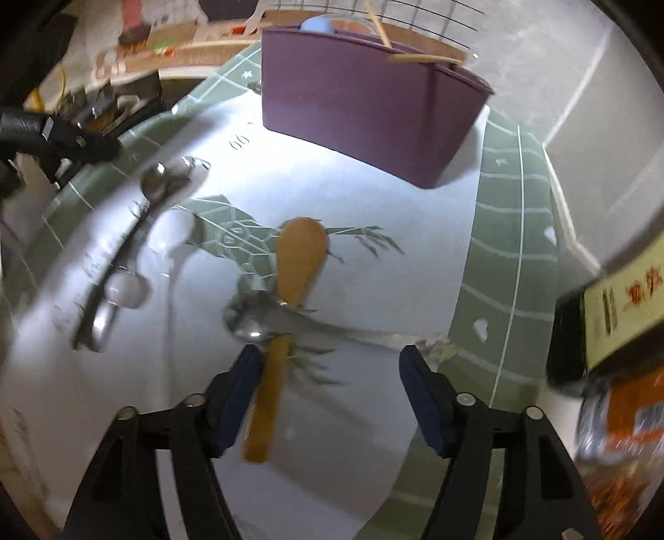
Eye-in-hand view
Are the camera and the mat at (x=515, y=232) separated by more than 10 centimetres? Yes
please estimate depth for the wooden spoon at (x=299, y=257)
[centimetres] 15.0
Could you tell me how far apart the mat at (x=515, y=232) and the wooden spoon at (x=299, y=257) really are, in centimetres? 17.9
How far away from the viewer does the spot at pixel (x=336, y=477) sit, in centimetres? 10.1
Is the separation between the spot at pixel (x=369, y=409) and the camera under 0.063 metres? No
